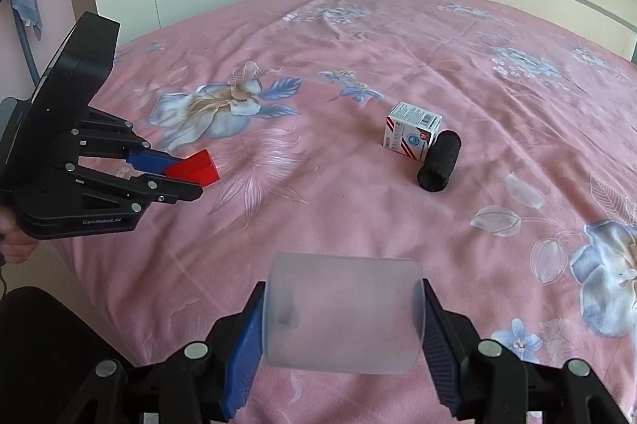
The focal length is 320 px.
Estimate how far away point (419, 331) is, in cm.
10.1
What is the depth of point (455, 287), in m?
0.239
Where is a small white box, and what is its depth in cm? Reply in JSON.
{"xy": [412, 127], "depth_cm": 33.7}
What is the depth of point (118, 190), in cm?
16.7
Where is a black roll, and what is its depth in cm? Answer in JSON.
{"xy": [441, 158], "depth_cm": 32.3}
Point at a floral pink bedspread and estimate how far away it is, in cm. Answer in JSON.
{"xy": [577, 230], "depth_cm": 28.1}
